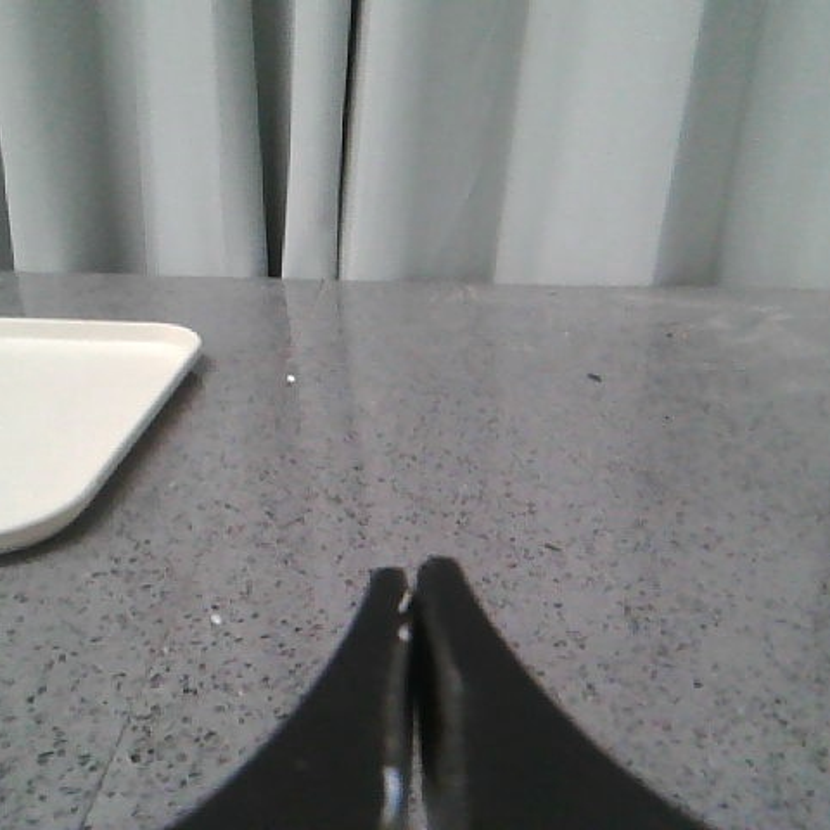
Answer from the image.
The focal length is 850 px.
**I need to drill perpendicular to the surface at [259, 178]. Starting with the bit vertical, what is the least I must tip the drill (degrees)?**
89

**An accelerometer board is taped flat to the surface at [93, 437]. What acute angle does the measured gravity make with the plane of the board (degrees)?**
89

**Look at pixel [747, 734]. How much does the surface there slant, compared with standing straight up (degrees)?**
90

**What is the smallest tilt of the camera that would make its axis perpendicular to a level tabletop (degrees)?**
66

